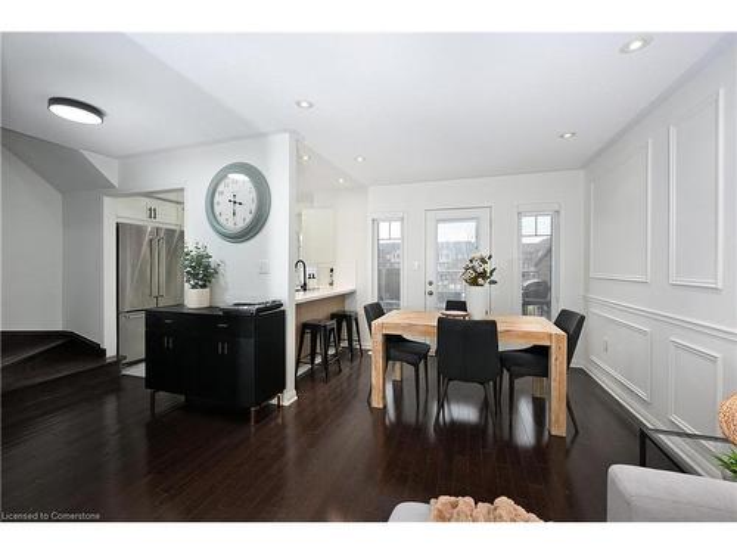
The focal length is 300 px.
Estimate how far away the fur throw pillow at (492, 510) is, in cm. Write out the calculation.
Endpoints: (429, 518), (541, 519)
Actual span ≈ 31.2 cm
Span in the image = √((541 - 429)² + (519 - 518)²) = 112 px
Distance from the camera = focal length × actual span / span in the image = 300 × 31.2 / 112 = 83.6 cm
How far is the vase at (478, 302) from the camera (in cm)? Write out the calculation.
Endpoints: (477, 285), (477, 319)
Actual span ≈ 30.8 cm
Span in the image = 319 - 285 = 34 px
Distance from the camera = focal length × actual span / span in the image = 300 × 30.8 / 34 = 271.8 cm
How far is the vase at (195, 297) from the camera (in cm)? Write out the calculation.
Endpoints: (183, 297), (210, 297)
Actual span ≈ 25.5 cm
Span in the image = 210 - 183 = 27 px
Distance from the camera = focal length × actual span / span in the image = 300 × 25.5 / 27 = 283.3 cm
